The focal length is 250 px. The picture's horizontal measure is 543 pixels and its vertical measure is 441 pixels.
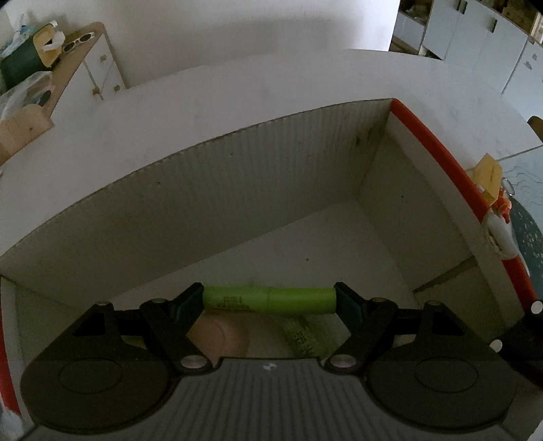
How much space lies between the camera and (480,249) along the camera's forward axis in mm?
99

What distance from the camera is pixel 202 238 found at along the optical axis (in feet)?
0.550

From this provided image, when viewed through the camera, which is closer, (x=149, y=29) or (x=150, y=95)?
(x=150, y=95)

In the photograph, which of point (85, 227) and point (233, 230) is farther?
point (233, 230)

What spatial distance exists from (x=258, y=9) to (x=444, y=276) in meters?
1.055

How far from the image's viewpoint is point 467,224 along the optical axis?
106 mm

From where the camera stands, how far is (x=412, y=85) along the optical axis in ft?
1.040

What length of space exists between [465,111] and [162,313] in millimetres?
485

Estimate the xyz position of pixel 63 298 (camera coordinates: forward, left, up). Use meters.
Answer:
(0.144, 0.160, -0.056)

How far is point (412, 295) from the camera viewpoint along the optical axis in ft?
0.577

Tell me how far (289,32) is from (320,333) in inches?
43.95

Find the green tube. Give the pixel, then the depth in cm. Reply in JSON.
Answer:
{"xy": [268, 298], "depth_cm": 14.0}

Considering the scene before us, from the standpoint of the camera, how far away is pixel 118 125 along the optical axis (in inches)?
11.12

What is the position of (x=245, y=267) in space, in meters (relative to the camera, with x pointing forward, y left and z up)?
(0.192, 0.017, -0.032)

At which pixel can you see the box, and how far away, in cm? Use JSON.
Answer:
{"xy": [237, 176], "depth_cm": 13.3}

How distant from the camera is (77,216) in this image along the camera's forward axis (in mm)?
103

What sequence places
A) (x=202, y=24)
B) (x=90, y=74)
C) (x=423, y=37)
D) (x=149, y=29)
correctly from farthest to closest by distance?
(x=423, y=37) → (x=202, y=24) → (x=149, y=29) → (x=90, y=74)

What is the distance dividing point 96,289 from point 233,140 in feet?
0.506

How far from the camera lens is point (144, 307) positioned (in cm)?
9.2
